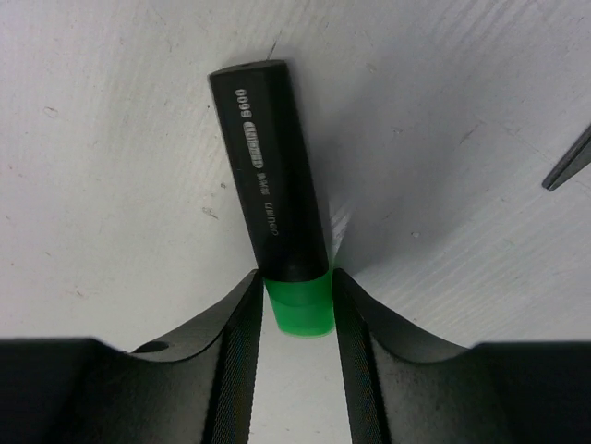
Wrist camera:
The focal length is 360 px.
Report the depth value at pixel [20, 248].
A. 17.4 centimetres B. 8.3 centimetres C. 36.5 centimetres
A
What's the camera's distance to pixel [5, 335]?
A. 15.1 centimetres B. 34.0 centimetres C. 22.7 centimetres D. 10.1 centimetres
C
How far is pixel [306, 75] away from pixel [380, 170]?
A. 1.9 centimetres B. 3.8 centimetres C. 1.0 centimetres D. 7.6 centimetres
B
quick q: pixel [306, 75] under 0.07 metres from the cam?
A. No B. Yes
A
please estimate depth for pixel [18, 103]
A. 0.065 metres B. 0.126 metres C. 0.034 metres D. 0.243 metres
B
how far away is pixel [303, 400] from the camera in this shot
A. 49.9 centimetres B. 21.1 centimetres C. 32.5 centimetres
B
